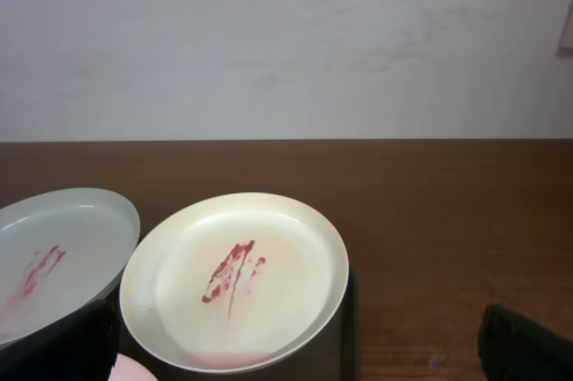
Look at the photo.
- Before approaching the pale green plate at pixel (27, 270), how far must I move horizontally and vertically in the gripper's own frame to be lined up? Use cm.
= 25.2 left; 14.9 down
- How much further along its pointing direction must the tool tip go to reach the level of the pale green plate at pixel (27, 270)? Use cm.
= 21.0
